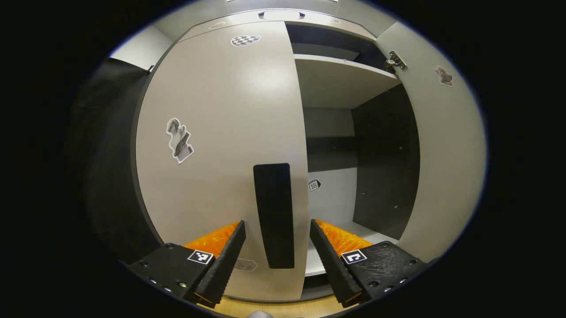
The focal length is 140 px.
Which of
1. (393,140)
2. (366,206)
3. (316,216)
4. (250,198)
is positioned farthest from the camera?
(316,216)

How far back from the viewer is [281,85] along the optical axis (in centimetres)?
14.8

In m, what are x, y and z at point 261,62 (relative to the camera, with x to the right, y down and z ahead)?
(-0.027, -0.151, 0.144)

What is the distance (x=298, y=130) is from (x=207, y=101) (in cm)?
11.8

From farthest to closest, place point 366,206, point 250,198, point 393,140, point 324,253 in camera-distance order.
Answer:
point 366,206 > point 393,140 > point 250,198 > point 324,253

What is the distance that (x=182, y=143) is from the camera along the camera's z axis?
14.0 cm

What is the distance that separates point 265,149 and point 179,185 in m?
0.122

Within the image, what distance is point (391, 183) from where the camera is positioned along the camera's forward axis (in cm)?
24.8

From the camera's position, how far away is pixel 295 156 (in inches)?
5.97

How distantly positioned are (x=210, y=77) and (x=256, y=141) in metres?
0.123

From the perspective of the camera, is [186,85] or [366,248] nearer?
[366,248]

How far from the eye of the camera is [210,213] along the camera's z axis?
0.483ft

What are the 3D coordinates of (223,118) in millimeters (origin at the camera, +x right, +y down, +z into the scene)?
(-66, -55, 144)

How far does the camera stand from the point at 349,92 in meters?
0.263

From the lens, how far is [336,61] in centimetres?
15.2

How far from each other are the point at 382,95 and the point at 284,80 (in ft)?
0.858

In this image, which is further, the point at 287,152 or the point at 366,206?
the point at 366,206

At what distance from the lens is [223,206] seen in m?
0.148

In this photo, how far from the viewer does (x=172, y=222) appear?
0.143 m

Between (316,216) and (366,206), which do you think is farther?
(316,216)

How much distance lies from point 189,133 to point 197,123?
0.058ft

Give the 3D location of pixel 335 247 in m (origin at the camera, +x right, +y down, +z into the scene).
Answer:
(0.041, 0.075, 0.084)

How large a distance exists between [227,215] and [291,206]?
0.080m
